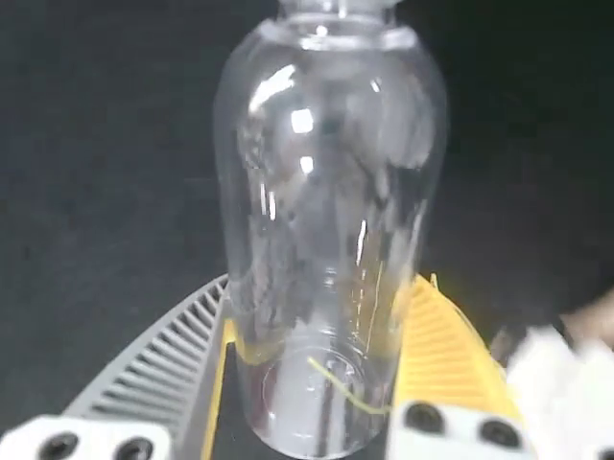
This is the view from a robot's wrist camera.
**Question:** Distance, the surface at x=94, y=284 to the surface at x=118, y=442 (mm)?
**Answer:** 127

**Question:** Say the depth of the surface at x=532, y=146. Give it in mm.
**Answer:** 152

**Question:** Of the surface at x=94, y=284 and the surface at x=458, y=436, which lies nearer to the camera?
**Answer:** surface at x=458, y=436

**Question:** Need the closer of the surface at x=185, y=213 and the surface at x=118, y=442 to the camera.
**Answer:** surface at x=118, y=442

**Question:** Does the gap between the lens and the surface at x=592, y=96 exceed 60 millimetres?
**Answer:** Yep

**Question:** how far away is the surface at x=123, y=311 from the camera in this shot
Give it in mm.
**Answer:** 188

